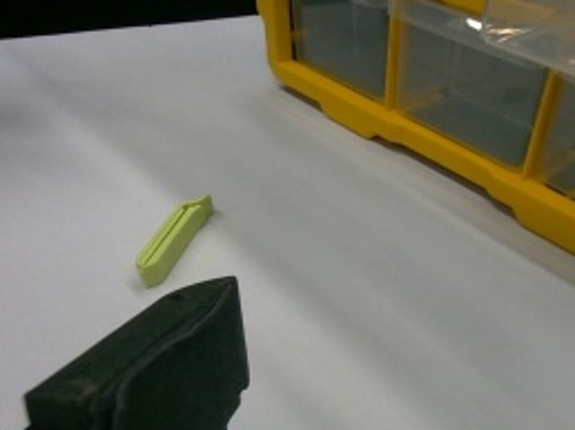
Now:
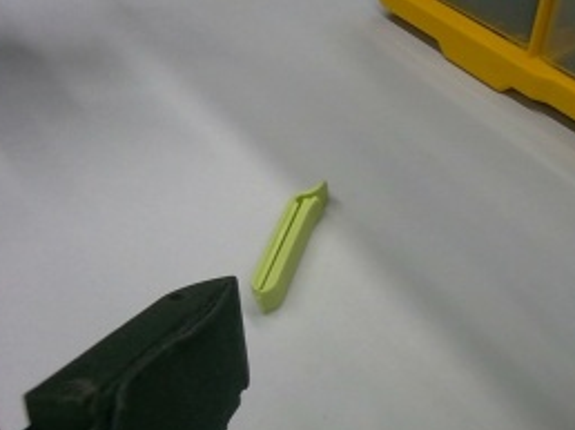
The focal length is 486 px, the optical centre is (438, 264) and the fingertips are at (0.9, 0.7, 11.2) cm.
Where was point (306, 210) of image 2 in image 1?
[190, 213]
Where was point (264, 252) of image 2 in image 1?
[150, 241]
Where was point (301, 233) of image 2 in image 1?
[184, 228]
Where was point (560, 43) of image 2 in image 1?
[410, 100]
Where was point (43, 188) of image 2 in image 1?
out of view
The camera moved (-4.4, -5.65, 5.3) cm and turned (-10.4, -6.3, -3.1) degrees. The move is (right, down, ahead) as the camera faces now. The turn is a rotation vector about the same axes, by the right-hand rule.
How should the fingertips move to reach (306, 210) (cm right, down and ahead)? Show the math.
In image 1: (190, 213)
Lens distortion: small
With the camera's turn undone = (190, 213) rotated by (10.4, 6.3, 3.1) degrees = (252, 114)
Shift in y = 114 - 210 = -96 px
Pixels from centre = 114 - 264 = -150 px
Depth = (focal length * move down - pixels from centre * move ahead) / shift = (486 * (-5.65) - (-150) * 5.3) / (-96) = (-2745.9 - (-795)) / (-96) = -1950.9 / (-96) = 20.3 cm
Right of the camera = (x - centre x) * depth / focal length = (306 - 438) * 20.3 / 486 = -5.5 cm
Down from the camera = (y - centre y) * depth / focal length = (210 - 264) * 20.3 / 486 = -2.3 cm
Offset = (right, down, depth) - fingertips = (-5.5, -2.3, 20.3) - (0.9, 0.7, 11.2) = (-6.4, -3.0, 9.1) cm
Is that point where the fingertips would close? no
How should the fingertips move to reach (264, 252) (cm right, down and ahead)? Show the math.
In image 1: (150, 241)
Lens distortion: small
With the camera's turn undone = (150, 241) rotated by (10.4, 6.3, 3.1) degrees = (215, 141)
Shift in y = 141 - 252 = -111 px
Pixels from centre = 141 - 264 = -123 px
Depth = (focal length * move down - pixels from centre * move ahead) / shift = (486 * (-5.65) - (-123) * 5.3) / (-111) = (-2745.9 - (-651.9)) / (-111) = -2094 / (-111) = 18.9 cm
Right of the camera = (x - centre x) * depth / focal length = (264 - 438) * 18.9 / 486 = -6.8 cm
Down from the camera = (y - centre y) * depth / focal length = (252 - 264) * 18.9 / 486 = -0.5 cm
Offset = (right, down, depth) - fingertips = (-6.8, -0.5, 18.9) - (0.9, 0.7, 11.2) = (-7.7, -1.2, 7.7) cm
Is that point where the fingertips would close? no
